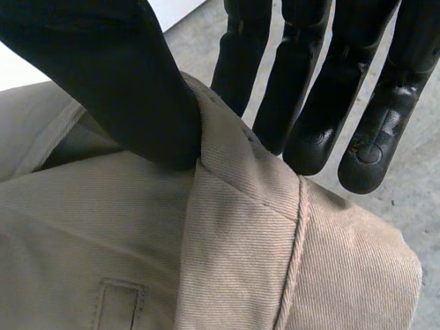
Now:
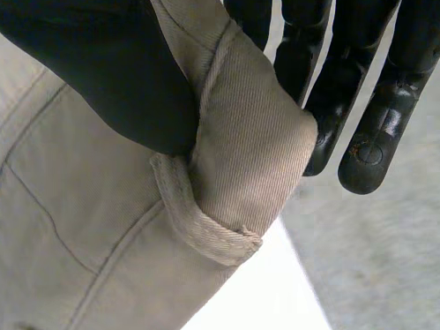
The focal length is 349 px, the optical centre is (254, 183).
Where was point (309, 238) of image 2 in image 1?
out of view
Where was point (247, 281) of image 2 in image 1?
out of view
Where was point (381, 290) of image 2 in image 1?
out of view
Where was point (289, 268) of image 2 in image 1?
out of view
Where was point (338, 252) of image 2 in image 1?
out of view
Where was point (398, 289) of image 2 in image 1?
out of view
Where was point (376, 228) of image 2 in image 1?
out of view
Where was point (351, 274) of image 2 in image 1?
out of view
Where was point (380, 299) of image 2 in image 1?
out of view
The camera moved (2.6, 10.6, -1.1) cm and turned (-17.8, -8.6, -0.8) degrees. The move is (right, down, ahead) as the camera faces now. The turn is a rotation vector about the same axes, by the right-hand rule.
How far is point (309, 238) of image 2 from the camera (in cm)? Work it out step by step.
Same point in image 1: out of view, so can't triangulate
Depth by eye ≈ 72.3 cm
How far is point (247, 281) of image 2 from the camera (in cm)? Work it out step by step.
Same point in image 1: out of view, so can't triangulate
Depth by eye ≈ 58.3 cm
